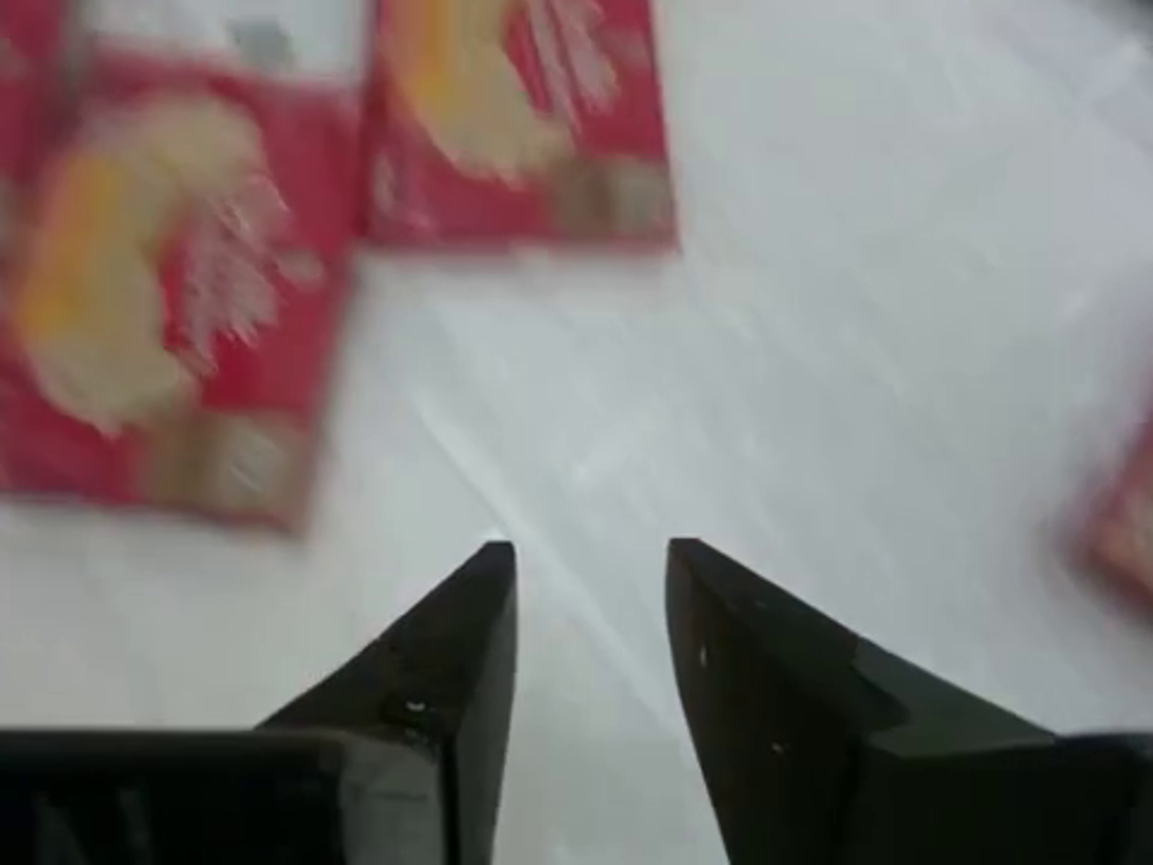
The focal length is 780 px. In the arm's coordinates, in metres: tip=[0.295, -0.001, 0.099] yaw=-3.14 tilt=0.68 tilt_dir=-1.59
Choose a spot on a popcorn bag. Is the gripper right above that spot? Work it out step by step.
Popcorn bag: at (154, 356)
Where the gripper would land: (541, 628)
Gap right in the image: about -0.110 m
Gap up in the image: about 0.073 m
Image right, in the arm's axes = (cos(yaw), sin(yaw)) = (cos(-3.14), sin(-3.14)) = (-1.000, -0.002)
Image up, in the arm's axes = (-sin(yaw), cos(yaw)) = (0.002, -1.000)
Move = gap right * image right + gap up * image up = -0.110 * (-1.000, -0.002) + 0.073 * (0.002, -1.000) = (0.110, -0.073) m
Target = tip + move = (0.295, -0.001) + (0.110, -0.073) = (0.405, -0.074) m
Length of the move = sqrt(0.110^2 + (-0.073)^2) = 0.132 m
Lined up (within 0.02 m)? 0.132 >= 0.02, so no
